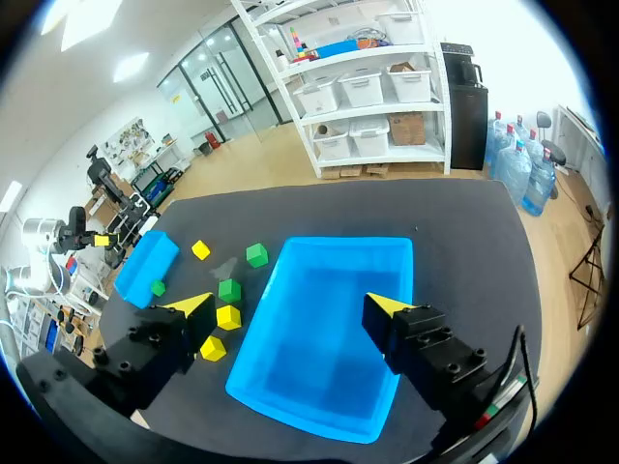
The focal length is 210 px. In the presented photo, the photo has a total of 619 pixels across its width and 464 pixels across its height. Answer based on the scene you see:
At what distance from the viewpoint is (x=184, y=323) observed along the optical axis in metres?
0.065

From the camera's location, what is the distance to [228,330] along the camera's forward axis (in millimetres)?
302

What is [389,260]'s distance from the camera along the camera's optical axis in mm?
243

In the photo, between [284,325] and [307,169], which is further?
[307,169]

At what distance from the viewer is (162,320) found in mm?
57

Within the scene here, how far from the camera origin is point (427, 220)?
0.294 m

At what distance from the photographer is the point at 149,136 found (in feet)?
13.201

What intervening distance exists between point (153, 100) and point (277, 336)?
621.9 centimetres

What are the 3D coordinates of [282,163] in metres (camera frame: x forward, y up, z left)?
(2.229, 0.692, 0.159)

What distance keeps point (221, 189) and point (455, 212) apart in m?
2.545

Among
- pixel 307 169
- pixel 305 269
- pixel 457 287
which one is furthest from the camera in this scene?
pixel 307 169

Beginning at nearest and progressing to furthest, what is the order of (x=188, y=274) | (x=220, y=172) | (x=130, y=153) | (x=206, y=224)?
1. (x=188, y=274)
2. (x=206, y=224)
3. (x=220, y=172)
4. (x=130, y=153)

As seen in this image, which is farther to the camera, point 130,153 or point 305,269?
point 130,153

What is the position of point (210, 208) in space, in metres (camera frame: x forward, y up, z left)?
(0.624, 0.055, 0.282)

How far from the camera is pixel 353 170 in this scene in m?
1.571

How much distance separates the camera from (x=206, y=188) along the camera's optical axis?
272.2 cm

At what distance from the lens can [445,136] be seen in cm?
101.8

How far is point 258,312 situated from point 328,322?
3.71 inches

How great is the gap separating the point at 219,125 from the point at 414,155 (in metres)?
4.040

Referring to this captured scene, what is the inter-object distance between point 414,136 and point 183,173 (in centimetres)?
450.0

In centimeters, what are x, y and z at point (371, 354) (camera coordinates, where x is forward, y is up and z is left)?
(19.8, -15.5, -9.0)

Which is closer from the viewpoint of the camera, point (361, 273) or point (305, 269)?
point (361, 273)

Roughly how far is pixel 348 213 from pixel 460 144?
1357mm
